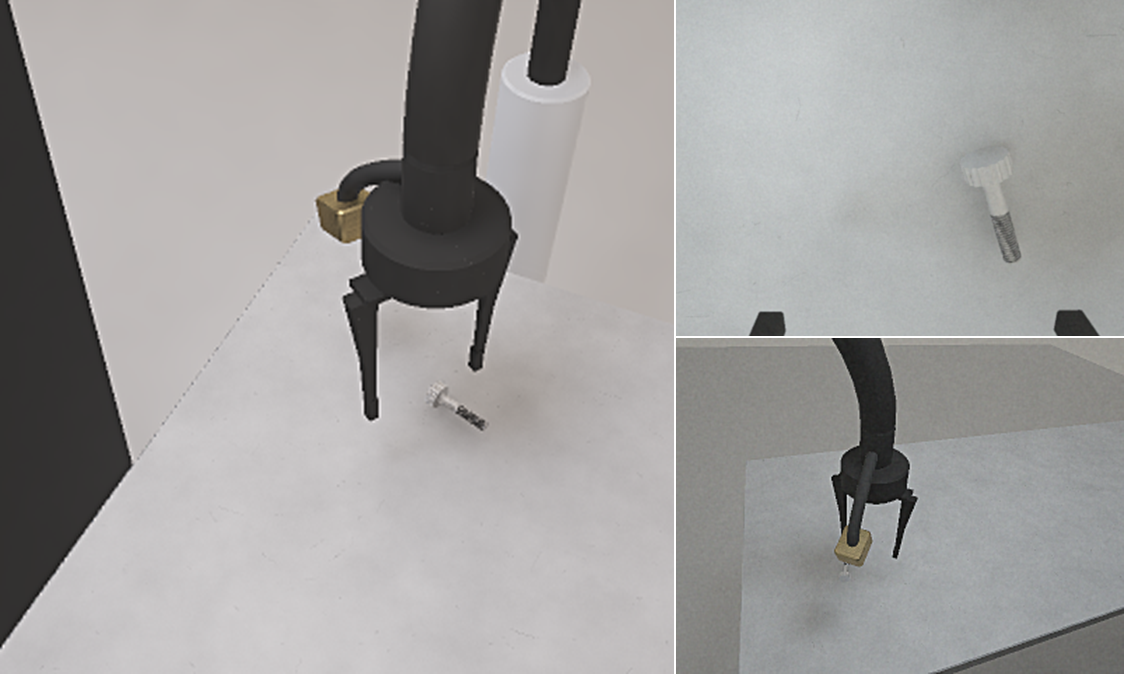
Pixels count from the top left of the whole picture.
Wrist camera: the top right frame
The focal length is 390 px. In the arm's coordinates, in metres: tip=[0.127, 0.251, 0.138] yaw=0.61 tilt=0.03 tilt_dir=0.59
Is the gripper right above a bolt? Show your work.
Bolt: pixel (989, 175)
Spot straight below the gripper: (901, 216)
Error right in the picture ≈ 0.031 m
Error up in the picture ≈ 0.026 m
Picture right, in the arm's axes = (cos(yaw), sin(yaw)) = (cos(0.61), sin(0.61)) = (0.820, 0.573)
Picture up, in the arm's axes = (-sin(yaw), cos(yaw)) = (-0.573, 0.820)
Move = error right × picture right + error up × picture up = 0.031 × (0.820, 0.573) + 0.026 × (-0.573, 0.820) = (0.011, 0.039) m
Target = tip + move = (0.127, 0.251) + (0.011, 0.039) = (0.138, 0.290) m
Distance to move = √(0.011² + 0.039²) = 0.041 m
Lined up (within 0.02 m)? 0.041 ≥ 0.02, so no
